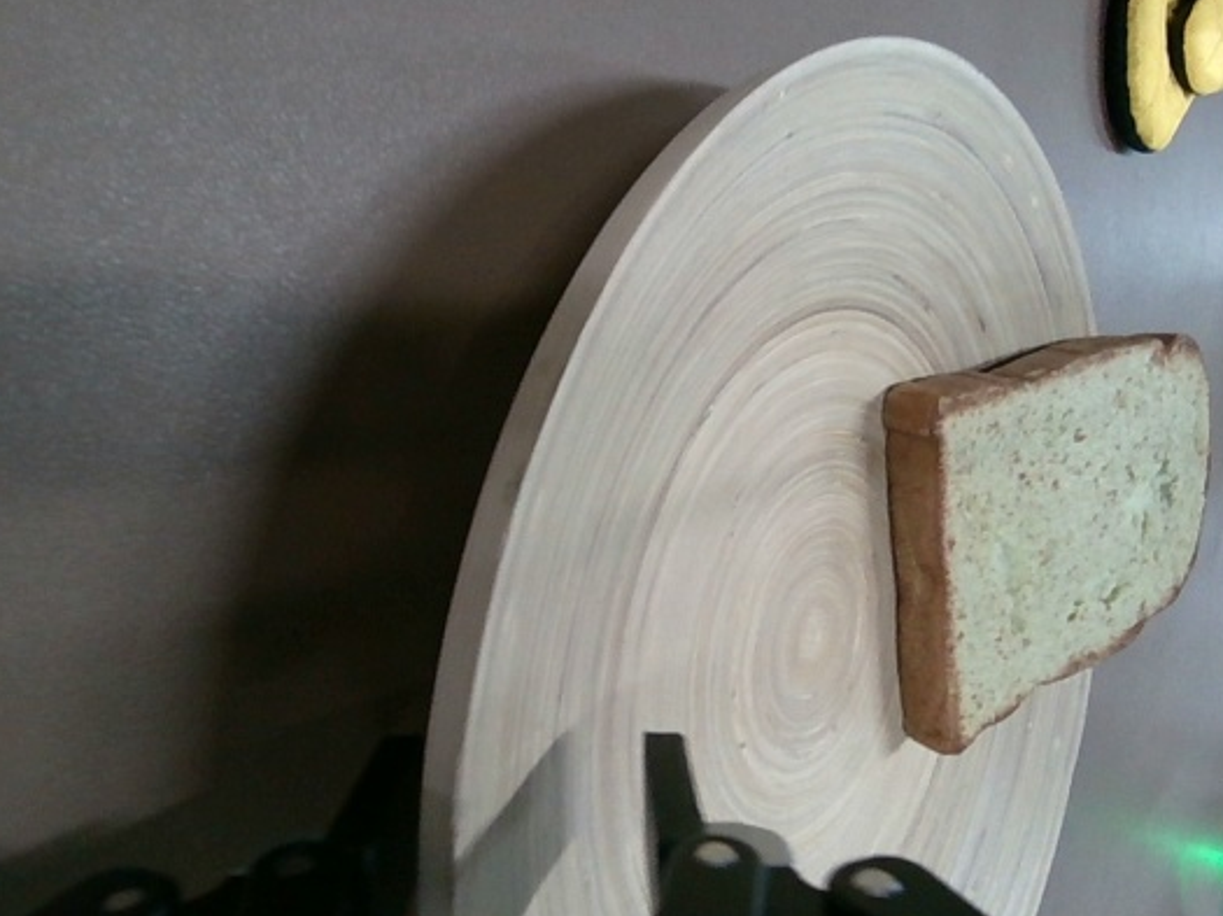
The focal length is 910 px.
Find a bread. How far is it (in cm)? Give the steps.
Position in the image: (1047, 469)
Edge pixels: (1042, 348), (1061, 676)
Apparent size = sqrt((1061 - 1042)^2 + (676 - 348)^2) = 329 px
Real size ≈ 10.9 cm
Depth = focal length * real size / apparent size = 910 * 10.9 / 329 = 30.1 cm
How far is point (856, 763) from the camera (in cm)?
27.0
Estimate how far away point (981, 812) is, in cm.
31.0
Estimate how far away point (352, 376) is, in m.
0.152
